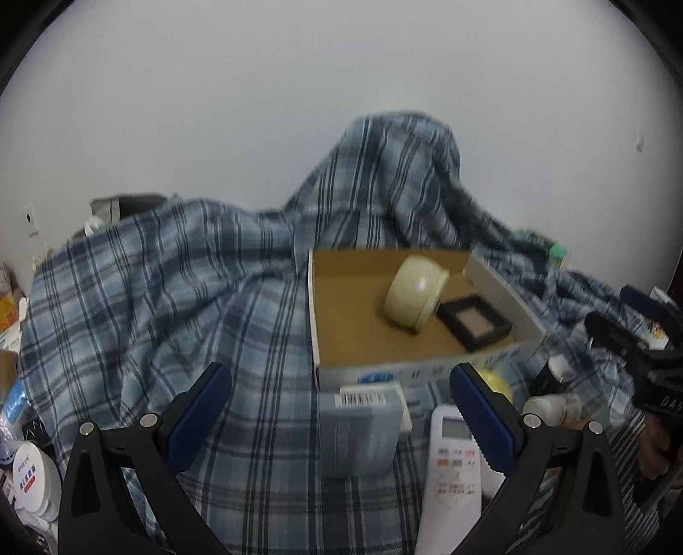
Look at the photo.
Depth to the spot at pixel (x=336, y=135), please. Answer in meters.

0.396 meters

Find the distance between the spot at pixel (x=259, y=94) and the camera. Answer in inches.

13.1 inches

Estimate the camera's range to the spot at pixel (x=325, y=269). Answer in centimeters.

34.4 centimeters

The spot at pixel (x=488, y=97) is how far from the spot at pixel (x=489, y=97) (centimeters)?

0.4 centimeters

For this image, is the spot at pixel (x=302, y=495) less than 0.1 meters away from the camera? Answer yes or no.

no

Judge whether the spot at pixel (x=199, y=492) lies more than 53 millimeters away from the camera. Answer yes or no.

yes

